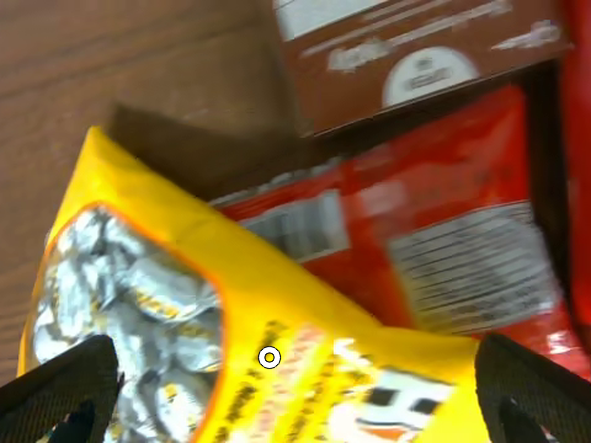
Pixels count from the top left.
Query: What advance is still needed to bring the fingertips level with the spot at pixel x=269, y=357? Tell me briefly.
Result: About 0.9 cm, forward only.
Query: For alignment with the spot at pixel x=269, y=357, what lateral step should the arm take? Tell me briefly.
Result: Close to 0.6 cm to the left.
